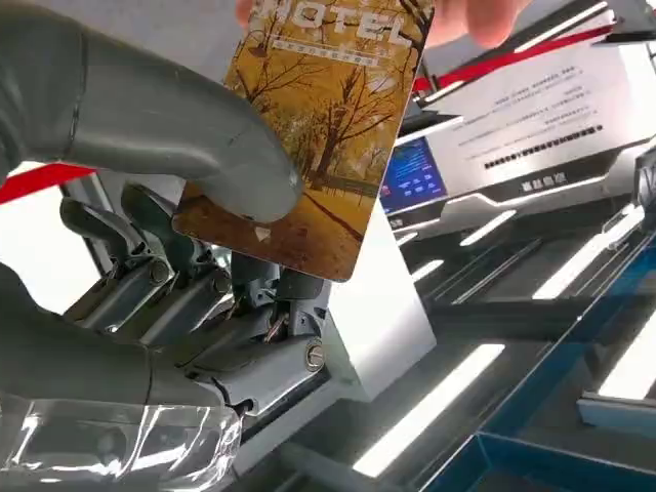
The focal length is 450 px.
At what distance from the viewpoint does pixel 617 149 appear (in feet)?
18.725

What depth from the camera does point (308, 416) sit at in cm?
328.1

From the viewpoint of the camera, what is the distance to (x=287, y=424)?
126.51 inches

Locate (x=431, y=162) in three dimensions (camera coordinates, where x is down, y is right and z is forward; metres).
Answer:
(-1.178, 1.432, 6.414)

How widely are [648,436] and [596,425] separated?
0.677ft

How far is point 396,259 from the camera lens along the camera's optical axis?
12.380 ft

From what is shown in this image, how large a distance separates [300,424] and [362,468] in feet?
2.855

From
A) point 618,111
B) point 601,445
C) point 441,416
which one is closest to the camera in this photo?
point 601,445

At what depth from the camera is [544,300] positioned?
372.2 centimetres

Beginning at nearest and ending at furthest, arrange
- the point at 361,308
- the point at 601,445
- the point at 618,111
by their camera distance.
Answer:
the point at 601,445 < the point at 361,308 < the point at 618,111

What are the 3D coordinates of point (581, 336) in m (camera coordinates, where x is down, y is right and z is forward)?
(0.563, 1.561, 2.868)

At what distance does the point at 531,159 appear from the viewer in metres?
6.098

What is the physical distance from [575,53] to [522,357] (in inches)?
174.57

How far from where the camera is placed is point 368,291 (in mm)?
3523

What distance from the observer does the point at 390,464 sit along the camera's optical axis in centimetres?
243.9

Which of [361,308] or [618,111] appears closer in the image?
[361,308]

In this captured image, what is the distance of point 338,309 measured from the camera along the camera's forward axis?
3.314 meters

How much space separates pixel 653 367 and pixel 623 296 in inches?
40.07

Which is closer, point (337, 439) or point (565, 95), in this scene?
point (337, 439)

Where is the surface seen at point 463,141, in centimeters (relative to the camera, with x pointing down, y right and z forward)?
(-145.1, 187.3, 637.2)

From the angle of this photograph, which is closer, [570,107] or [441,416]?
[441,416]

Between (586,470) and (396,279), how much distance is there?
1992mm

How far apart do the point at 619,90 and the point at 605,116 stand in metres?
0.311
